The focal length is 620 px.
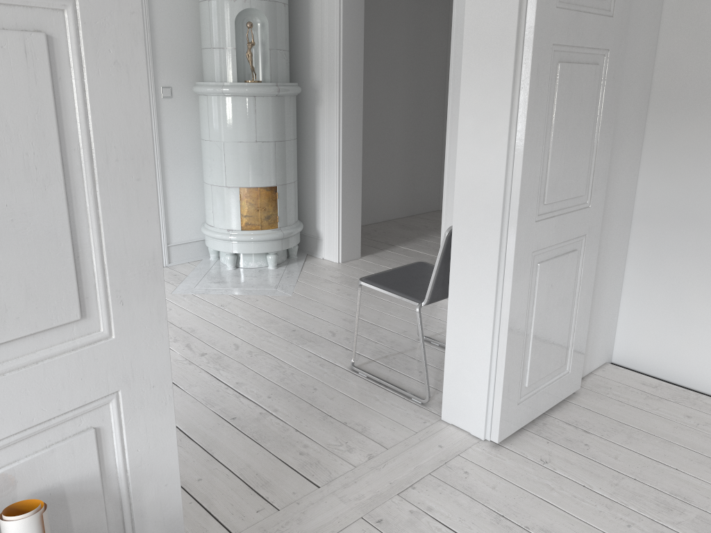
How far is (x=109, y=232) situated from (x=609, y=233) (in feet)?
7.72

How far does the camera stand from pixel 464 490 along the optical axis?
7.05ft

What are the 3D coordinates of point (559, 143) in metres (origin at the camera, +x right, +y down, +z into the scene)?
(0.74, -0.44, 2.22)

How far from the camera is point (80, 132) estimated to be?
106 centimetres

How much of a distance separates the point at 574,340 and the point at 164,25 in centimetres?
341

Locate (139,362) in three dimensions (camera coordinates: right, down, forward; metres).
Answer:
(-0.44, 0.20, 1.24)

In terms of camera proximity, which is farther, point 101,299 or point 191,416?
point 191,416

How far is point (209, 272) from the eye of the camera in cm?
452

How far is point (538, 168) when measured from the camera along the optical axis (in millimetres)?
2152

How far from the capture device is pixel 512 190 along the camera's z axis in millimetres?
2120

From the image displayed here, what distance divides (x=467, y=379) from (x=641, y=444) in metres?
0.73

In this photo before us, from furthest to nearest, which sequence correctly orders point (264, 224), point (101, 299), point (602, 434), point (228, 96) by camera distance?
1. point (264, 224)
2. point (228, 96)
3. point (602, 434)
4. point (101, 299)

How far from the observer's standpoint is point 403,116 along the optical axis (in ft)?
20.1

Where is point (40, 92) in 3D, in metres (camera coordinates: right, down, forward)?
(-0.51, -0.28, 0.99)

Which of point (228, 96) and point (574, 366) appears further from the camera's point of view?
point (228, 96)

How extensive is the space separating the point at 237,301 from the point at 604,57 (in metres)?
2.56

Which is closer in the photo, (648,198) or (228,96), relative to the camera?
(648,198)

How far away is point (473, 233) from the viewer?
2.29 meters

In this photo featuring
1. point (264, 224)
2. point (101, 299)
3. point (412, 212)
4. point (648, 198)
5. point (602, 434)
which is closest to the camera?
point (101, 299)

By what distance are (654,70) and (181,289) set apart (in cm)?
306

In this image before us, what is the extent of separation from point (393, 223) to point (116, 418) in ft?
16.7

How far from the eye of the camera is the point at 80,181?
108cm

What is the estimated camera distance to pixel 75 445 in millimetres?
1162
